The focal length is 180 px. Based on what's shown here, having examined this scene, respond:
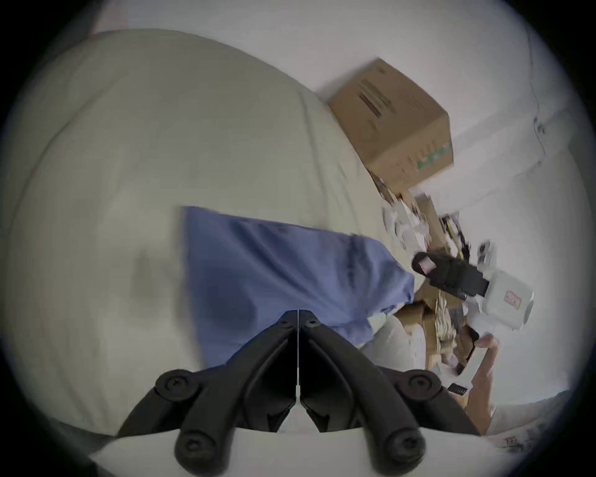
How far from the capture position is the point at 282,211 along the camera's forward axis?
25.4 centimetres

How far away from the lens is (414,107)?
540 millimetres

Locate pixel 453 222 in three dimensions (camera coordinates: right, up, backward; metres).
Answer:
(2.110, 0.228, -1.779)

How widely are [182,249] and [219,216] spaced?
55mm

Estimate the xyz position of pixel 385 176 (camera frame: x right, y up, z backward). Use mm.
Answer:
(470, 340, -846)

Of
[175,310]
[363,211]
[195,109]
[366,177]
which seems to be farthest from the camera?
[366,177]

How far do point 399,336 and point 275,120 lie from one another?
597mm

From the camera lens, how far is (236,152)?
23.9 centimetres

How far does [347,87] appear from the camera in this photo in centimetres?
80.1

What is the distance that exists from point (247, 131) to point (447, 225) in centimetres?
248.5

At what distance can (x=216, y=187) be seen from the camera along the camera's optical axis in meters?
0.195

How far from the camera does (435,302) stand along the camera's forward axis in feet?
2.972

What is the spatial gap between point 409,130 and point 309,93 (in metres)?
0.591

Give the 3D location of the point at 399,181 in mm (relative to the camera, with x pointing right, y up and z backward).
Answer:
(610, 347, -917)

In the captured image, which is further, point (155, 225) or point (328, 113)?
point (328, 113)

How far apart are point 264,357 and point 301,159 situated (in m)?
0.368

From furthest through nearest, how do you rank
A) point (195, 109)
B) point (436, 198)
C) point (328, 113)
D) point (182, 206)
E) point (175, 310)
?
point (436, 198) > point (328, 113) > point (195, 109) > point (182, 206) > point (175, 310)

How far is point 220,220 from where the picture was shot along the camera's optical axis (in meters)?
0.178

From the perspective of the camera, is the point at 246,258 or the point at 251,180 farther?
the point at 251,180

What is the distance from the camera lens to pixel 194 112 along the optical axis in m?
0.210

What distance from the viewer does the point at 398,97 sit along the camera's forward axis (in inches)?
23.17

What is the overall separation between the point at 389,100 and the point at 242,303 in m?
1.023

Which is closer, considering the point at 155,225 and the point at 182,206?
the point at 155,225
